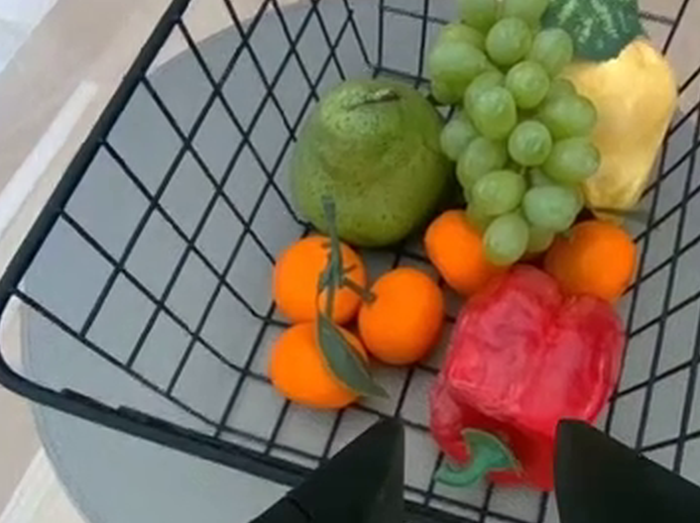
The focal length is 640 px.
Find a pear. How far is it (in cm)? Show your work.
Pixel: (367, 161)
Opposite edges: (303, 131), (445, 192)
Apparent size = √((445 − 303)² + (192 − 131)²) = 155 px
Actual size ≈ 7.3 cm
Depth = focal length × actual size / apparent size = 640 × 7.3 / 155 = 30.1 cm
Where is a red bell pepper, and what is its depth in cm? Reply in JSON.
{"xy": [530, 371], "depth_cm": 24.9}
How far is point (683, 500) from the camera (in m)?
0.07
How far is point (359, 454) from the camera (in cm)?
9.0
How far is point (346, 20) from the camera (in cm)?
41.1
